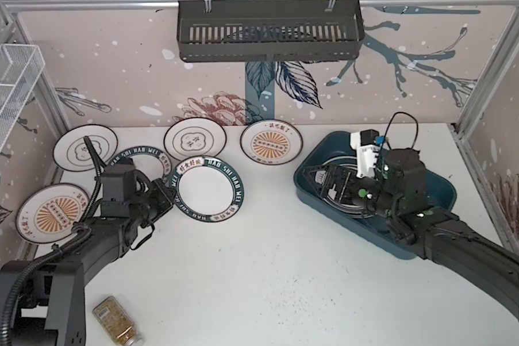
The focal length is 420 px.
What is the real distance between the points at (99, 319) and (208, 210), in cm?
31.7
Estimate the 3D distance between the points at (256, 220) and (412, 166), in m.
0.454
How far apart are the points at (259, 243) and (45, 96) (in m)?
0.704
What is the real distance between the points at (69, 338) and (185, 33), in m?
0.692
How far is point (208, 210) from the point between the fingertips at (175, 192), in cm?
8.6
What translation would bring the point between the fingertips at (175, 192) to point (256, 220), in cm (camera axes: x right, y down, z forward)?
18.6, 7.2, 7.3
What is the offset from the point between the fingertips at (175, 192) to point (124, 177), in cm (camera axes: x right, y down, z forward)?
-5.6, -4.1, -21.1
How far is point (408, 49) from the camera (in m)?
1.080
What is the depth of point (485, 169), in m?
1.165
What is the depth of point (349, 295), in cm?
91.0
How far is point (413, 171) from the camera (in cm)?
65.1
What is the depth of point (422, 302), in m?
0.904
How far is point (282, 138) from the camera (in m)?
1.201
